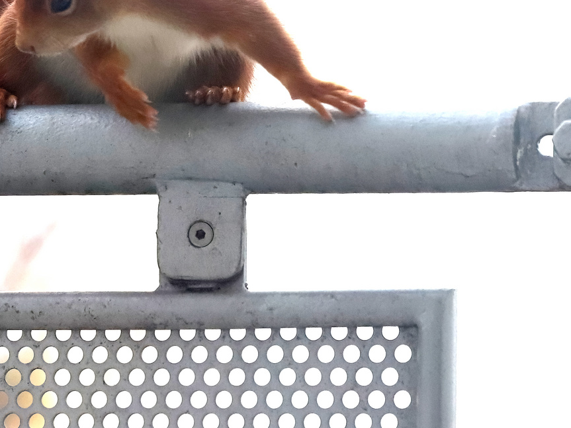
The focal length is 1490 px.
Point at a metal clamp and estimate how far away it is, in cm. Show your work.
Location: (201, 235)
Edge pixels: (198, 181), (202, 288)
Size in the image = sqrt((202 - 198)^2 + (288 - 181)^2) = 107 px
Physical size: about 5.0 cm
Distance from the camera = focal length * physical size / size in the image = 1490 * 5.0 / 107 = 69.6 cm
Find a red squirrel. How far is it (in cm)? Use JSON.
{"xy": [56, 24], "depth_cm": 87.3}
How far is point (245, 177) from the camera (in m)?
0.69
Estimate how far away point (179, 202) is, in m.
0.70
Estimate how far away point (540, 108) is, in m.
0.66
